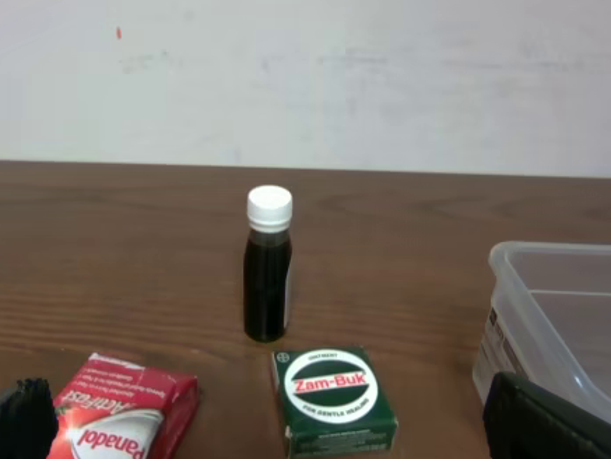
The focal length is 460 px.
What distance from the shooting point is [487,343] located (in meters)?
0.30

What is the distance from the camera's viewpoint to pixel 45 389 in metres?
0.09

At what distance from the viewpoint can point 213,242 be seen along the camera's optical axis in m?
0.46

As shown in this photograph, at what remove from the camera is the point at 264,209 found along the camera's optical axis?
0.939ft

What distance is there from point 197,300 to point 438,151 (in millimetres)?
390

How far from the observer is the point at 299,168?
62.4cm

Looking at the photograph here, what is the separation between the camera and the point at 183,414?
26.4 cm

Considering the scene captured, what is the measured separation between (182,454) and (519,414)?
226mm

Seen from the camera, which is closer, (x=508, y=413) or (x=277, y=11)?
(x=508, y=413)

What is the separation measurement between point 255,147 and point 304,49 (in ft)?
0.45

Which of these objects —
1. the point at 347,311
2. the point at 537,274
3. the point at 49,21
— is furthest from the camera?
the point at 49,21

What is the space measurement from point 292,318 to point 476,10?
409 millimetres

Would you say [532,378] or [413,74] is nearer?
[532,378]

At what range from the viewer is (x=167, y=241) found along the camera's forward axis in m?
0.45

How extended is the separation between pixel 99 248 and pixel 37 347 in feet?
0.45

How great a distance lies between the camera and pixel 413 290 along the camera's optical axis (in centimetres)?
41.0

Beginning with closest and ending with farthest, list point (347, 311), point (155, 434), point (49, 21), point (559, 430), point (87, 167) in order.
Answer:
point (559, 430) → point (155, 434) → point (347, 311) → point (49, 21) → point (87, 167)

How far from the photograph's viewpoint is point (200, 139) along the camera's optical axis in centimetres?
59.8

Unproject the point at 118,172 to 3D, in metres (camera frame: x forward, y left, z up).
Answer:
(0.589, 0.253, 0.076)

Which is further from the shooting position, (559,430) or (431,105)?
(431,105)

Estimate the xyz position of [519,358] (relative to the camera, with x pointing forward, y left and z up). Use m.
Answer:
(0.259, -0.116, -0.071)

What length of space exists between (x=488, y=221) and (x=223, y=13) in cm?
38.4

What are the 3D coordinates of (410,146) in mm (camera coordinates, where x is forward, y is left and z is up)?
(611, -134, 108)
